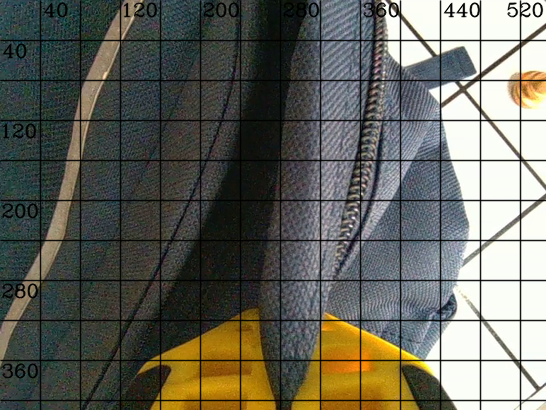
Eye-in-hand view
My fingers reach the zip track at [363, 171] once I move two centimetres right, five centimetres up and one centimetre back.
